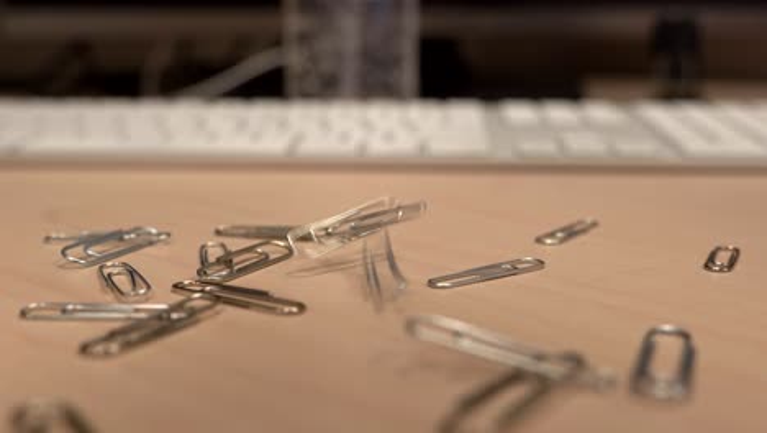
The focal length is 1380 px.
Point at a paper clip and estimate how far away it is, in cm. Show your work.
Pixel: (503, 350)
Opposite edges: (405, 322), (613, 382)
Span in pixels = sqrt((613 - 405)**2 + (382 - 322)**2) = 216 px
Real span ~ 3.1 cm
Depth = focal length * real span / span in pixels = 1380 * 3.1 / 216 = 19.8 cm
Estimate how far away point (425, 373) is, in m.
0.194
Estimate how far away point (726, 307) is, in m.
0.213
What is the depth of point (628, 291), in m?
0.219
